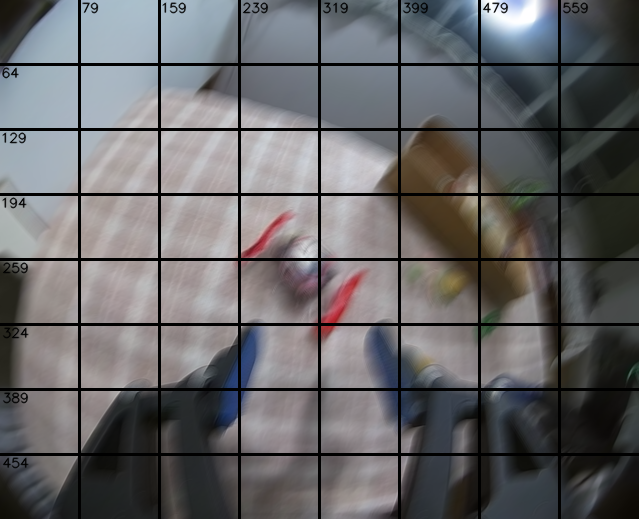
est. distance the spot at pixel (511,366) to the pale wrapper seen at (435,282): 22 centimeters
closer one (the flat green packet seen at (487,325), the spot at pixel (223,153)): The spot at pixel (223,153)
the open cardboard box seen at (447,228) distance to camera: 25 centimeters
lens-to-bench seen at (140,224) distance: 15 centimeters
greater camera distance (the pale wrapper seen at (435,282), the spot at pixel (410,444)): The pale wrapper seen at (435,282)
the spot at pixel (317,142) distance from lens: 26 centimeters
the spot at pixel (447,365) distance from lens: 22 centimeters
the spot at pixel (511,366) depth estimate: 27 centimeters
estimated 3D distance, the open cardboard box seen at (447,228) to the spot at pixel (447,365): 15 centimeters
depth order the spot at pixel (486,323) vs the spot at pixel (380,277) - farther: The spot at pixel (486,323)
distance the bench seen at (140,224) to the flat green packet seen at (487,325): 40 centimeters
